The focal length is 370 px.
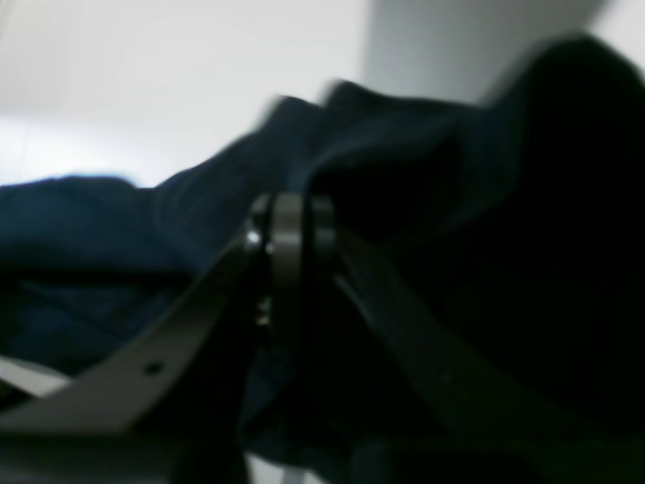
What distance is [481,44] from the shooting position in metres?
0.195

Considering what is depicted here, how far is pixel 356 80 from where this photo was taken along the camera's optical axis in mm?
223

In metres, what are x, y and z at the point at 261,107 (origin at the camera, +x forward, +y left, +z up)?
(0.256, 0.043, 0.094)

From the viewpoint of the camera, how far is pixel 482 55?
0.193m

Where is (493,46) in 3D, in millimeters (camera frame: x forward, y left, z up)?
(192, -86, 99)

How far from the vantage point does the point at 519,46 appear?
7.34 inches

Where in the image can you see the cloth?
(70,255)

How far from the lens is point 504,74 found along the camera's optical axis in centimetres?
18.7

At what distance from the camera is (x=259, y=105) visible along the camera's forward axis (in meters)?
0.258

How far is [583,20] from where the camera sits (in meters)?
0.177

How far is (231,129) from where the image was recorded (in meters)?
0.266
